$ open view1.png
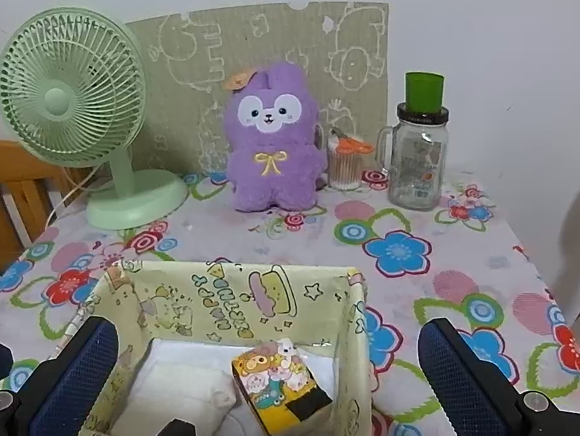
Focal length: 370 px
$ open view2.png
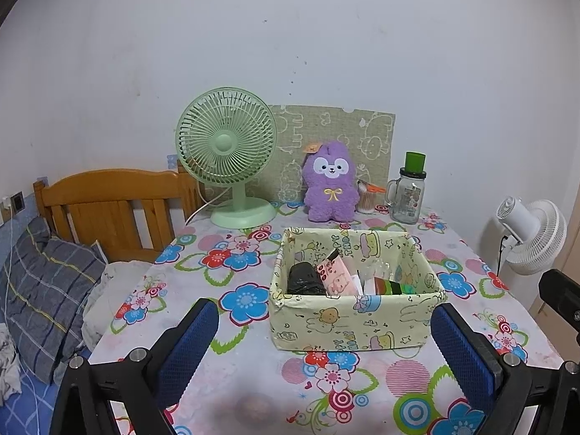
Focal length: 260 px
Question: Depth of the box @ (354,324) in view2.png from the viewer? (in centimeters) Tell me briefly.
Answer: Close to 26.5 cm.

